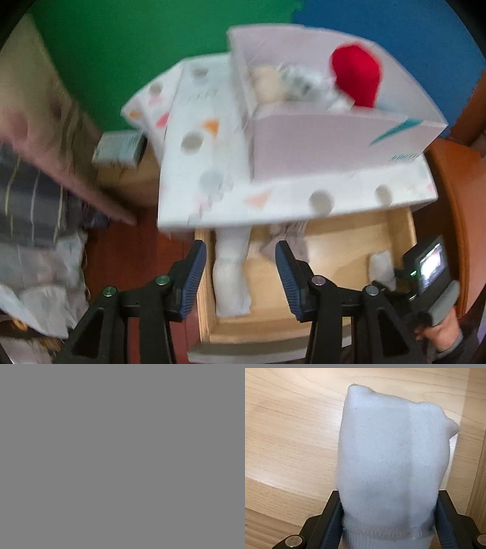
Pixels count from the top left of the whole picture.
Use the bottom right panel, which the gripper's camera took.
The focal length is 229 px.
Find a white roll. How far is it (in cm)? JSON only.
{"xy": [395, 468], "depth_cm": 9.7}
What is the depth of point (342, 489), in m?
0.101
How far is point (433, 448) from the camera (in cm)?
9.9
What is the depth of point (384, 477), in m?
0.097
